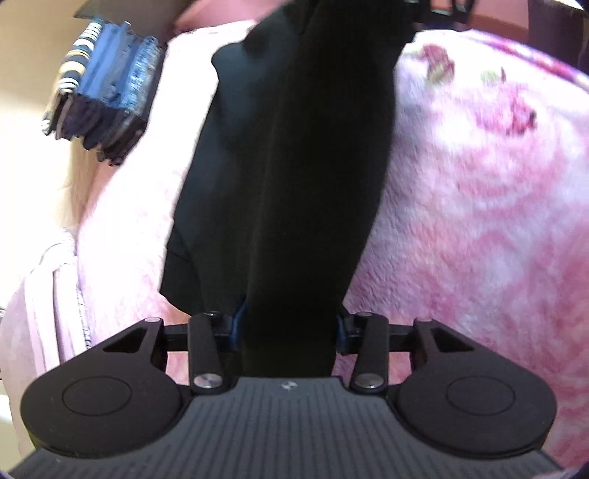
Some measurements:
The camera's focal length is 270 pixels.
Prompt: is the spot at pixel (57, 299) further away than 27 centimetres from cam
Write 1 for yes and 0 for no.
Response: 1

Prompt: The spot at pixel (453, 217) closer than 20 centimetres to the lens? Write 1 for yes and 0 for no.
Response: 1

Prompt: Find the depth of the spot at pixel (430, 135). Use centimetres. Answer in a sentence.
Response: The depth of the spot at pixel (430, 135) is 16.8 centimetres.

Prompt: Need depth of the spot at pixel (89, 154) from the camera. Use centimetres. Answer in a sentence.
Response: In camera coordinates, the spot at pixel (89, 154) has a depth of 80.6 centimetres.

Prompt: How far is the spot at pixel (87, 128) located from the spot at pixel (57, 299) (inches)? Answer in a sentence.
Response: Going straight from the spot at pixel (87, 128) to the spot at pixel (57, 299) covers 18.4 inches.

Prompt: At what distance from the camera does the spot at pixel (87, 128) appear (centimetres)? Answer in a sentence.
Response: The spot at pixel (87, 128) lies at roughly 54.4 centimetres from the camera.

